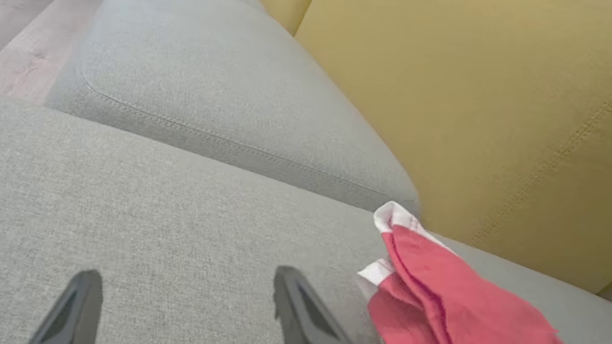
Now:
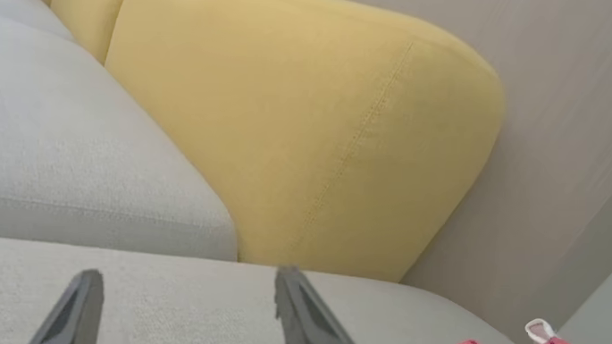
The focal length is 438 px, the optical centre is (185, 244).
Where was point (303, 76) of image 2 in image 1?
[528, 63]
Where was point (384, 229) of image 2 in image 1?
[588, 234]
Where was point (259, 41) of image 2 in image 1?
[481, 24]
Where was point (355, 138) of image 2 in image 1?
[578, 131]
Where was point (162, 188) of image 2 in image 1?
[359, 155]
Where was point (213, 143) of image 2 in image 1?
[407, 123]
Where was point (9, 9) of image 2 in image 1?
out of view
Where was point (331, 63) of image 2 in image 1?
[564, 52]
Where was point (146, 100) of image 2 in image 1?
[337, 76]
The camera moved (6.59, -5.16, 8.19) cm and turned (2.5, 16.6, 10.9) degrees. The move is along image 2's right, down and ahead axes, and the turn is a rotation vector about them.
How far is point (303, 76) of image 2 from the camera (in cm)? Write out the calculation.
Match in image 1: (528, 63)
Lens distortion: too large to triangulate
Depth ≈ 63.1 cm
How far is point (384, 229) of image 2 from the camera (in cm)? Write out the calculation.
Match in image 1: (588, 234)
Lens distortion: too large to triangulate
Depth ≈ 65.1 cm
